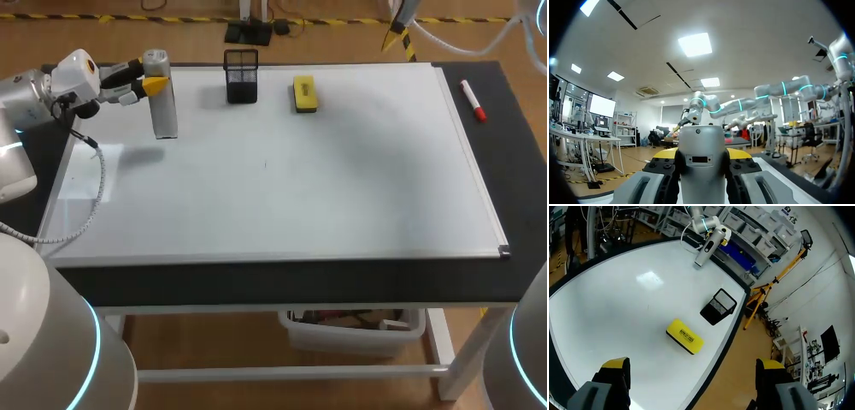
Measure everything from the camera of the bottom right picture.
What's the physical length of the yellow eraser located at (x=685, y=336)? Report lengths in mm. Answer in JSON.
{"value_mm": 111}
